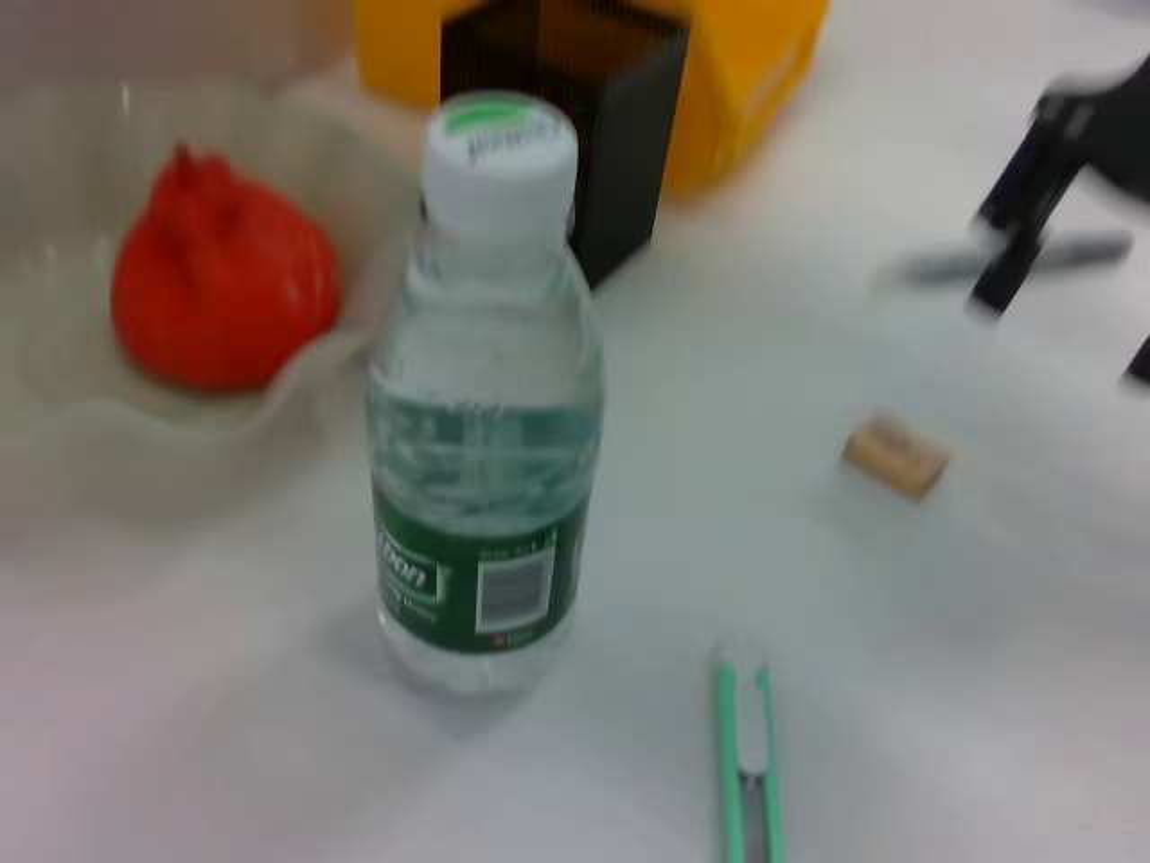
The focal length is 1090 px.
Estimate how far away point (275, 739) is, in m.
0.31
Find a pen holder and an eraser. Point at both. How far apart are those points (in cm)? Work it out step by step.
Pen holder: pixel (593, 108), depth ≈ 39.3 cm
Eraser: pixel (897, 455), depth ≈ 39.7 cm
Offset across the image ≈ 16.6 cm
Depth offset = 39.7 - 39.3 = 0.4 cm
Distance = √(offset across the image² + depth offset²) = √(16.6² + 0.4²) = 16.6 cm
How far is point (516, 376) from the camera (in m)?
0.24
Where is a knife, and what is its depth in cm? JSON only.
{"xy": [746, 757], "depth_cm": 31.4}
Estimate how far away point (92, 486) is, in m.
0.37
